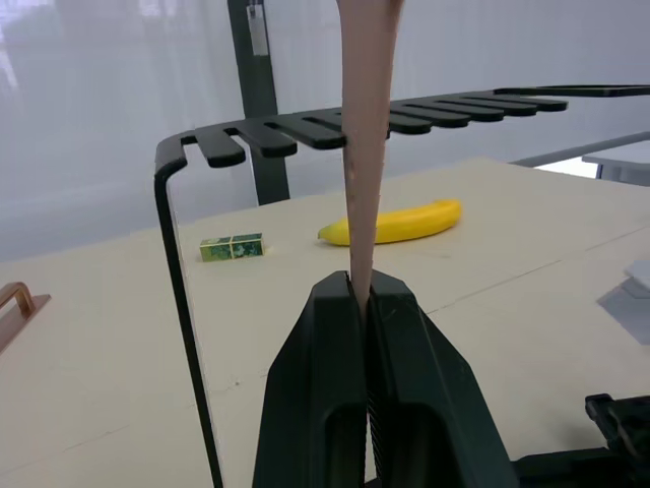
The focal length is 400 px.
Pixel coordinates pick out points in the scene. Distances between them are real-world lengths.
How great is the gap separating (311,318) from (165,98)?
700mm

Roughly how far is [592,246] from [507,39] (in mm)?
623

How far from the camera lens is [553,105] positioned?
10.2 centimetres

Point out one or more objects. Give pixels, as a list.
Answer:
- salmon-pink strap (367, 122)

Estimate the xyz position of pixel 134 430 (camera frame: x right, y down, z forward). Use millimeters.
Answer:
(-119, 116, 250)

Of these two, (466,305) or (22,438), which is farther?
(466,305)

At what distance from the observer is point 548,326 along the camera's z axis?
12.11 inches

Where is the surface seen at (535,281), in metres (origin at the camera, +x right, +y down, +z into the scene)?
(0.198, 0.034, 0.373)

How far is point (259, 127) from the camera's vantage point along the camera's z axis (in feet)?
0.291

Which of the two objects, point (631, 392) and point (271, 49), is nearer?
point (631, 392)

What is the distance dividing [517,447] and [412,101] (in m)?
0.199

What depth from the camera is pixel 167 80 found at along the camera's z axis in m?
0.659

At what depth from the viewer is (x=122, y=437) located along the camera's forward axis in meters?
0.245

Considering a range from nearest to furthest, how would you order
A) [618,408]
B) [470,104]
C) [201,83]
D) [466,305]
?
[470,104], [618,408], [466,305], [201,83]

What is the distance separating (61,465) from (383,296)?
25.4 cm

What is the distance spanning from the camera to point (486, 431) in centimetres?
5.8

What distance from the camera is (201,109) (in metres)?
0.690

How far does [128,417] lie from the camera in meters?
0.261
